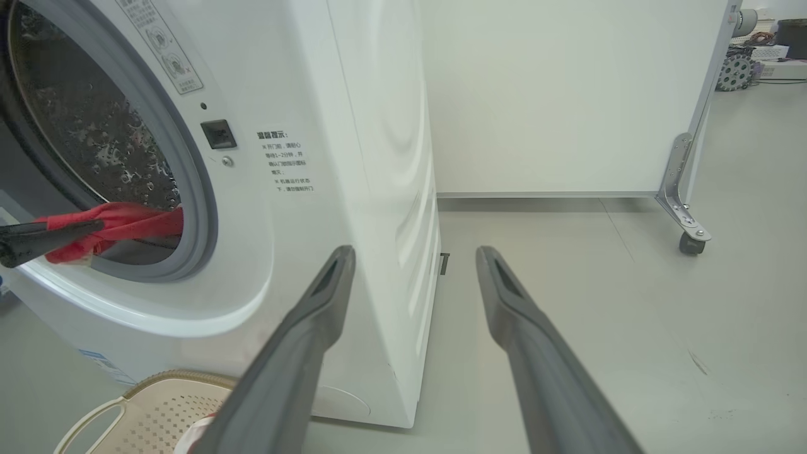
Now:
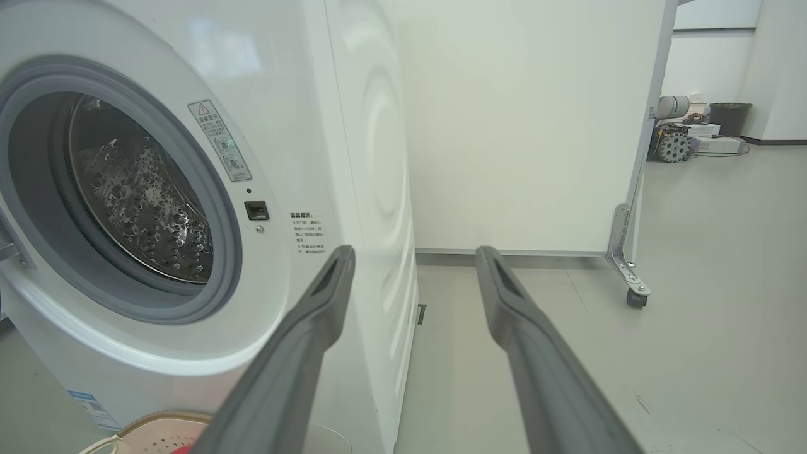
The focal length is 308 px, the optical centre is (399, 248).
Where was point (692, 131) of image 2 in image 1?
[756, 53]
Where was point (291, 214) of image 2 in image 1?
[259, 134]
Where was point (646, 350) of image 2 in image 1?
[701, 303]
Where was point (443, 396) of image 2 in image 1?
[468, 353]
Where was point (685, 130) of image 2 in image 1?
[748, 51]
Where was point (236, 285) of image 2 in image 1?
[216, 236]
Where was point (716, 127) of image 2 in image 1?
[784, 49]
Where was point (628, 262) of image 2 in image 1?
[682, 203]
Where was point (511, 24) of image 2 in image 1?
out of view
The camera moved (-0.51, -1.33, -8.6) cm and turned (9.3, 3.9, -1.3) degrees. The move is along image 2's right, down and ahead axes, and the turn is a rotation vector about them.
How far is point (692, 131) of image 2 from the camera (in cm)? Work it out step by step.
Same point in image 1: (756, 53)
Lens distortion: too large to triangulate
Depth by eye ~ 233.1 cm
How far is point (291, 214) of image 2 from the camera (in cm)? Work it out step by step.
Same point in image 1: (259, 134)
Lens distortion: small
Corrected for the turn = (259, 134) rotated by (-9.3, -3.9, 1.3) degrees = (242, 182)
Shift in x = 242 - 291 = -49 px
Pixels from centre = 242 - 399 = -157 px
Depth = (focal length * move right - pixels from centre * move ahead) / shift = (308 * (-0.51) - (-157) * (-8.6)) / (-49) = (-157.08 - 1350.2) / (-49) = -1507.28 / (-49) = 30.8 cm
